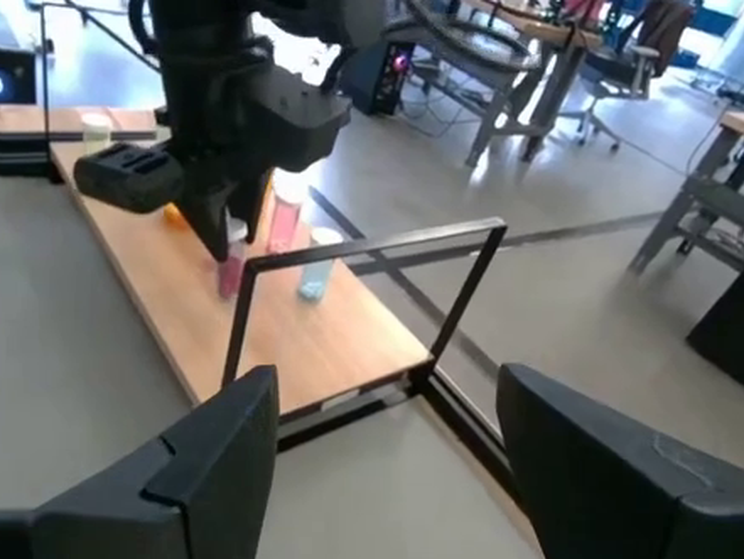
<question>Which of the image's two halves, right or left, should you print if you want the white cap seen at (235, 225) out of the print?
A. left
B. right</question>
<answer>B</answer>
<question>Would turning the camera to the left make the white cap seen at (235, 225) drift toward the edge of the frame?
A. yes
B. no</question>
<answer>B</answer>
